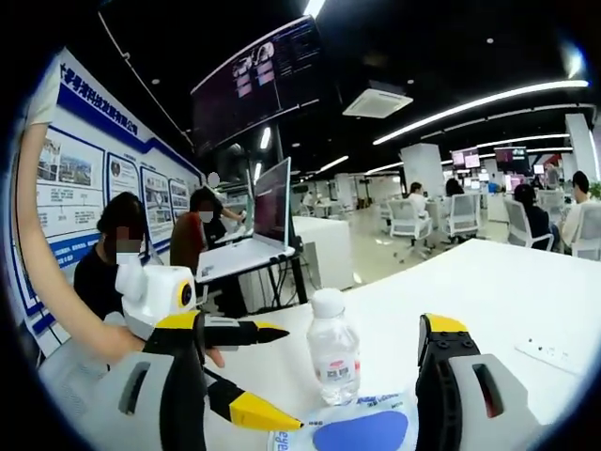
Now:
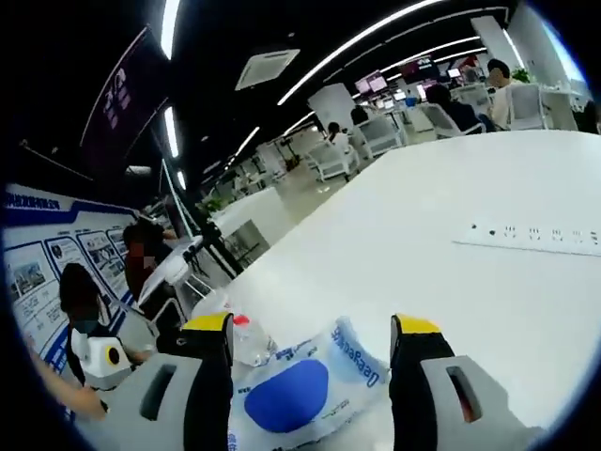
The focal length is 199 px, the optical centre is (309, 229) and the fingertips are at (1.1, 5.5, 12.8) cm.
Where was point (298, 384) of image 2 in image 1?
[378, 430]
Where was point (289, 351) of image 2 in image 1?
[373, 400]
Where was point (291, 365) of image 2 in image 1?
[373, 412]
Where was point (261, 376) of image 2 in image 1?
[337, 414]
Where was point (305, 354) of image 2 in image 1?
[389, 406]
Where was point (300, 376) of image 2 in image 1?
[380, 425]
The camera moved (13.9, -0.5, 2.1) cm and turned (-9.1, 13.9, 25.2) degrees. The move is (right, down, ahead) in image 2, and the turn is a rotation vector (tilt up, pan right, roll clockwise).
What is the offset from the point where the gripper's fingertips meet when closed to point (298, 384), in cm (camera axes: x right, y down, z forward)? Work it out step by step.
Match in image 1: (378, 430)
Lens distortion: too large to triangulate
Estimated depth ≈ 15.9 cm
Right of the camera ≈ -1.2 cm
Down from the camera ≈ 16.1 cm
From the fingertips = (right, down, depth) - fingertips = (-1.2, 16.1, 15.9) - (1.1, 5.5, 12.8) = (-2.3, 10.6, 3.1) cm
Would closing now pinch that exact spot? no
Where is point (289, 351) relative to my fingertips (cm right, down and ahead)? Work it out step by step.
Match in image 1: (373, 400)
Lens distortion: too large to triangulate
Estimated depth ≈ 21.2 cm
Right of the camera ≈ -2.5 cm
Down from the camera ≈ 15.3 cm
From the fingertips = (right, down, depth) - fingertips = (-2.5, 15.3, 21.2) - (1.1, 5.5, 12.8) = (-3.6, 9.8, 8.4) cm
Would closing now pinch that exact spot? no
